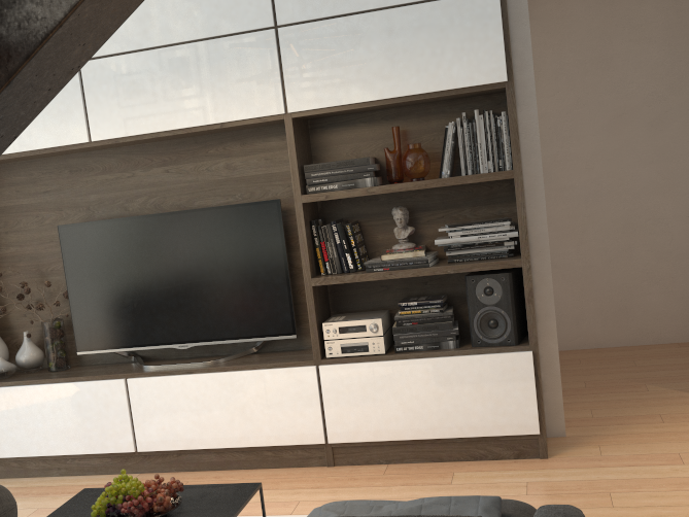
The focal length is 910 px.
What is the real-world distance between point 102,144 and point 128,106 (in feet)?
0.77

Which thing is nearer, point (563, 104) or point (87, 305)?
point (87, 305)

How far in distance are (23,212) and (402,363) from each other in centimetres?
225

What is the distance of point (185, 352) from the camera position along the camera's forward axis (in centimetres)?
480

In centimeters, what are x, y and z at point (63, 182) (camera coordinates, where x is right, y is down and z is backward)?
(-150, -41, -483)

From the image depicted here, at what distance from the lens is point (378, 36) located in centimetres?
410

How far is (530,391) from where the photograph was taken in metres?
4.14

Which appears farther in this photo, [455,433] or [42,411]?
[42,411]

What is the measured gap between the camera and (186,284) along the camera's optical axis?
462 centimetres

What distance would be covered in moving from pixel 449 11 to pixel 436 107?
52 centimetres

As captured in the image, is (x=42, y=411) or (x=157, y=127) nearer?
(x=157, y=127)

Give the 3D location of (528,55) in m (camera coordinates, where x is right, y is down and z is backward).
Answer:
(0.85, -0.94, -4.32)

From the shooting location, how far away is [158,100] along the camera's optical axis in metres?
4.33

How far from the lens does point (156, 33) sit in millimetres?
4296

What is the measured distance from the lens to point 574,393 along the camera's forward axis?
5.24m

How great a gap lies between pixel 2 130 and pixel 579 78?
5.72 metres

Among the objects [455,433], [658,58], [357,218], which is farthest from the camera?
[658,58]

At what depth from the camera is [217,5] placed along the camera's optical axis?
422 cm

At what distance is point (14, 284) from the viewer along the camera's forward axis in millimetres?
4962

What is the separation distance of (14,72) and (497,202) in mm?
3721

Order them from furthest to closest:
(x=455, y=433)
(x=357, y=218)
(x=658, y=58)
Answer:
(x=658, y=58) > (x=357, y=218) > (x=455, y=433)

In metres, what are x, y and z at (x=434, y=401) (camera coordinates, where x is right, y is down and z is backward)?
(0.41, 0.66, -4.23)

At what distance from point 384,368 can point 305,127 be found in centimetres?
123
